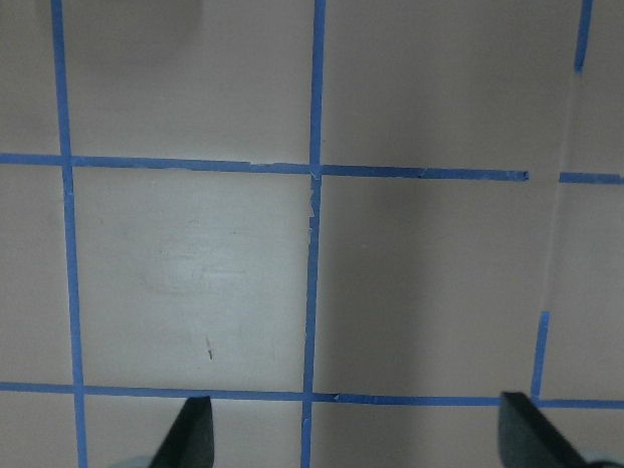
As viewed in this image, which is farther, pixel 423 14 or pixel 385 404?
pixel 385 404

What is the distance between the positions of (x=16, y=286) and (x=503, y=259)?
0.493 m

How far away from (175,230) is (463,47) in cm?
32.5

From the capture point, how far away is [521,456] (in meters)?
0.128

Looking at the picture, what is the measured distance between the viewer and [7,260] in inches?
18.45

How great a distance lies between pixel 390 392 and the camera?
1.611ft

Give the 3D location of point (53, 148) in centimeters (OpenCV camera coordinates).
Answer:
(-24.8, -8.2, 44.8)

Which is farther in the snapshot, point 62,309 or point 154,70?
point 62,309

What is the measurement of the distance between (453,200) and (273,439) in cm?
31.6

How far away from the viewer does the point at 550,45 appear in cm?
42.6

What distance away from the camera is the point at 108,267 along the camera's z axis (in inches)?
18.47

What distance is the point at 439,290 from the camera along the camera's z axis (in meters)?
0.470

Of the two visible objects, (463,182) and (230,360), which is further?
(230,360)

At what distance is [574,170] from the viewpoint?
0.447 metres

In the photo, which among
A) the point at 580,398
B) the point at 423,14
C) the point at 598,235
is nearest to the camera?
the point at 423,14

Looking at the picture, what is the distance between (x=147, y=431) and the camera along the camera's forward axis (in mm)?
501

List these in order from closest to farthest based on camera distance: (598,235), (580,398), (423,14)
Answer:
(423,14)
(598,235)
(580,398)

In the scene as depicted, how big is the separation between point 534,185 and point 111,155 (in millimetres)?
410

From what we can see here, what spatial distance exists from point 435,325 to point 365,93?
0.243m

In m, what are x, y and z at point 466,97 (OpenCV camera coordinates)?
(0.146, -0.128, 0.436)

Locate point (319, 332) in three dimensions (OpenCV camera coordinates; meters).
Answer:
(0.007, 0.102, 0.480)

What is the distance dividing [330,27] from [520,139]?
208 mm

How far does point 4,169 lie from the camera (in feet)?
1.484
